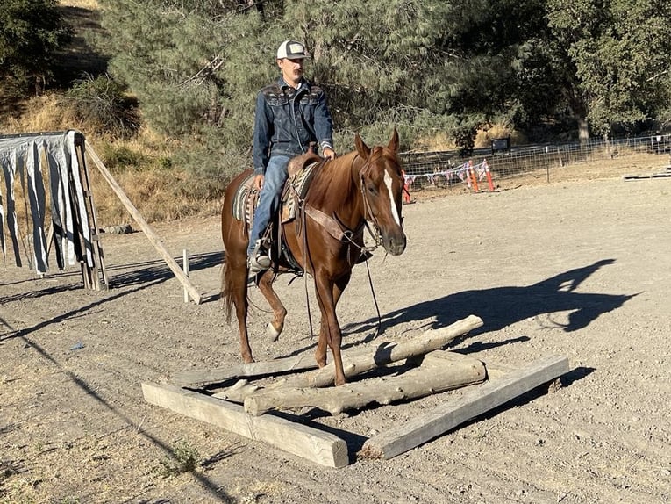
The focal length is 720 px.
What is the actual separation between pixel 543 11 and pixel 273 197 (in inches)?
1139

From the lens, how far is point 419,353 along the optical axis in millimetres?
6800

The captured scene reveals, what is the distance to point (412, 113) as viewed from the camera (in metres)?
25.6

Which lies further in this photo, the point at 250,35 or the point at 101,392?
the point at 250,35

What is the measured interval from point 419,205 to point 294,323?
1501 cm

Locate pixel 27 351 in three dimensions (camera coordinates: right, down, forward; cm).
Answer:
(-403, 130, 937)

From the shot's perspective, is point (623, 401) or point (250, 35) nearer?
point (623, 401)

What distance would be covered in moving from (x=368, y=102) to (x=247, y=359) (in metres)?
19.0

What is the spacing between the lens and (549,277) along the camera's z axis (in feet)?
37.1

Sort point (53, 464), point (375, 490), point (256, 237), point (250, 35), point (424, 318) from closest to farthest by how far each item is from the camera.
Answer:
point (375, 490), point (53, 464), point (256, 237), point (424, 318), point (250, 35)

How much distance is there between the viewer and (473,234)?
16795 millimetres

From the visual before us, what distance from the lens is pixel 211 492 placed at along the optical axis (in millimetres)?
4645

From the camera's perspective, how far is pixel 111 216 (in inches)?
1008

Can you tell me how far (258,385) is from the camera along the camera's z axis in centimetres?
709

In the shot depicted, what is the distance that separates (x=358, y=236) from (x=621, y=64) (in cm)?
2702

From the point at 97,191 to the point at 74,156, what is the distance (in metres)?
13.9

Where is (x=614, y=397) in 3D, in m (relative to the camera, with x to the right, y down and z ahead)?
(2.32, 1.21, 5.97)

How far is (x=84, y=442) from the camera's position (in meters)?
5.80

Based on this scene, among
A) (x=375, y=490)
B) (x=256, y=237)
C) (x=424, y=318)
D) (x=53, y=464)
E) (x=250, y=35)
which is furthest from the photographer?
(x=250, y=35)

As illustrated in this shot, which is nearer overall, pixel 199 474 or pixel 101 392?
pixel 199 474

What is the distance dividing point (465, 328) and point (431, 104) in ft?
65.7

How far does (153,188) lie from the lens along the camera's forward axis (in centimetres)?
2832

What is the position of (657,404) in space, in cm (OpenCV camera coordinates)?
(258, 122, 573)
